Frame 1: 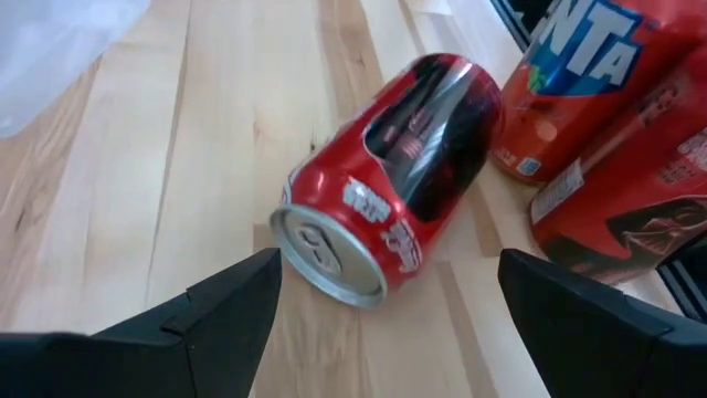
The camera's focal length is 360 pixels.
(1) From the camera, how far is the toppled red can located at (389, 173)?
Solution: about 0.130m
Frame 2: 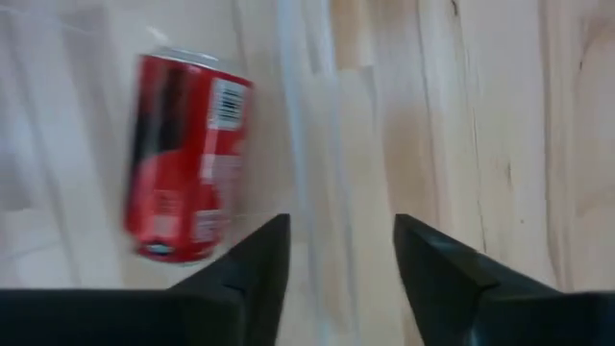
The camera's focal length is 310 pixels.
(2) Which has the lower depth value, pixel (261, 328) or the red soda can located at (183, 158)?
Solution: pixel (261, 328)
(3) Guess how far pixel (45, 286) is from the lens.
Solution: about 0.256m
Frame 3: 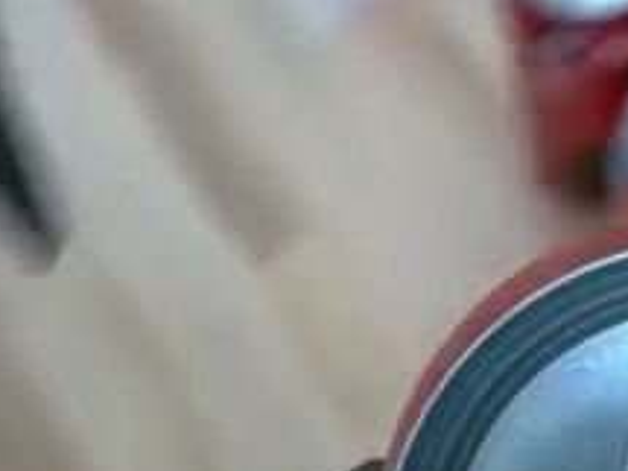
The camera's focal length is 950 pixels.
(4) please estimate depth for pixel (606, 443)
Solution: about 0.076m
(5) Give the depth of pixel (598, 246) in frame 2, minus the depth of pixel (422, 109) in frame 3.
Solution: -0.209m
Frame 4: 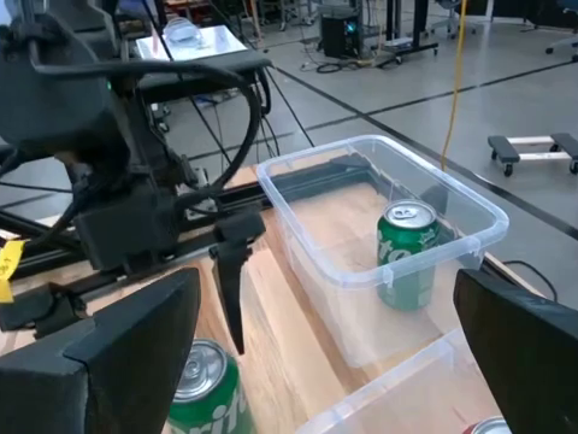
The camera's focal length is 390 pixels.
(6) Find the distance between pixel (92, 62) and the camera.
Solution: about 0.216m
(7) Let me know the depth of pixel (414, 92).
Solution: about 3.774m
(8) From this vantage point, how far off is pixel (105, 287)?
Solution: about 0.270m
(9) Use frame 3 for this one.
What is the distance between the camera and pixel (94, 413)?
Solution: about 0.405m
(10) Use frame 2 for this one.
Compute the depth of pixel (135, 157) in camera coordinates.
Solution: about 0.163m
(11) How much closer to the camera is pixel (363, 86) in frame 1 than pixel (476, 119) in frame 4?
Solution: 2.891m
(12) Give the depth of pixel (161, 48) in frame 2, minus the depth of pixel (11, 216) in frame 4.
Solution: -0.335m
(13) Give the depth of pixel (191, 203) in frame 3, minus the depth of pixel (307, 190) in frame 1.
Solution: 0.309m
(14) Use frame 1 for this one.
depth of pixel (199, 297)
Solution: about 0.071m
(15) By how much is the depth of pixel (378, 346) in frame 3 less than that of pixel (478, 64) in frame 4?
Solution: 3.966m
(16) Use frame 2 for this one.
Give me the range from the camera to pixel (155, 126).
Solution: about 0.157m
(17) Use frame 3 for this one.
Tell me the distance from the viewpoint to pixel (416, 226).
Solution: about 0.402m
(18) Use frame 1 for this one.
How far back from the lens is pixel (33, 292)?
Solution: about 0.140m
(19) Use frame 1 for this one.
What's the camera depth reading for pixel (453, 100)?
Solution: about 0.156m
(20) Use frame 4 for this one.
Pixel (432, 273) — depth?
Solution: about 0.363m
